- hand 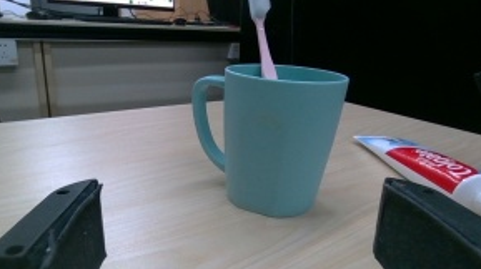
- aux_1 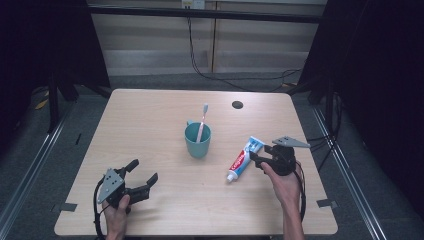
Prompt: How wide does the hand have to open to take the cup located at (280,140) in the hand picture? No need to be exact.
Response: about 113 millimeters

